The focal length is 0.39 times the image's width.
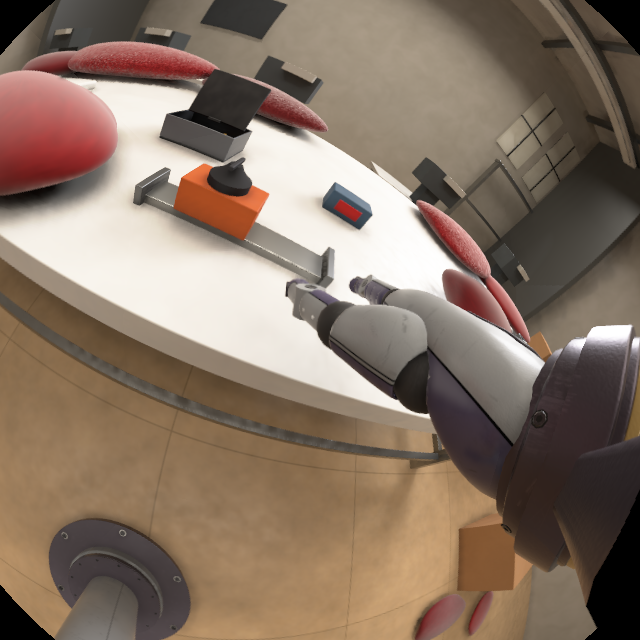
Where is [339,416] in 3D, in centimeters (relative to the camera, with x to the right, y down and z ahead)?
(10.4, 51.6, 126.8)

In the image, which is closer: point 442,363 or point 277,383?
point 442,363

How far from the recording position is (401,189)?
2.228 meters

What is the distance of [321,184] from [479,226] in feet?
15.377

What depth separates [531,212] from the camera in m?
3.128

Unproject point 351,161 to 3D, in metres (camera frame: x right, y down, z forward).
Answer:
(0.153, -0.768, 1.039)

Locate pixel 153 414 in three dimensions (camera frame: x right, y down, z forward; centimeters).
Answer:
(-65.0, 36.9, 77.8)

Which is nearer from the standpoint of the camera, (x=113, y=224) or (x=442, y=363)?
(x=442, y=363)

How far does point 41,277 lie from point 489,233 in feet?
18.007

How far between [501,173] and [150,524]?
18.156 feet

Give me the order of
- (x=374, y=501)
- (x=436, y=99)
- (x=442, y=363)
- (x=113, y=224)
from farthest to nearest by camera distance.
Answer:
(x=436, y=99), (x=374, y=501), (x=113, y=224), (x=442, y=363)

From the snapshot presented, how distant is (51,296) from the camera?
2.222ft

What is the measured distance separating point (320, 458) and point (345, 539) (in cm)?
44.8

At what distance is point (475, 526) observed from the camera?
3.620ft

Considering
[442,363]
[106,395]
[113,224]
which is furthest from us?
[106,395]

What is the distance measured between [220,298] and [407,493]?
1.554m

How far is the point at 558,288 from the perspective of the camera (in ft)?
8.105

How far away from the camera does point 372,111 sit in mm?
2670

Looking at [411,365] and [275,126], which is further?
[275,126]

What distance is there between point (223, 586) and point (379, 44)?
16.601 ft

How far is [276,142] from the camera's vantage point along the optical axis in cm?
62.9

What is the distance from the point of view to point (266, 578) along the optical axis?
23.48 inches

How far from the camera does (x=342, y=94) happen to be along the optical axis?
2.508m
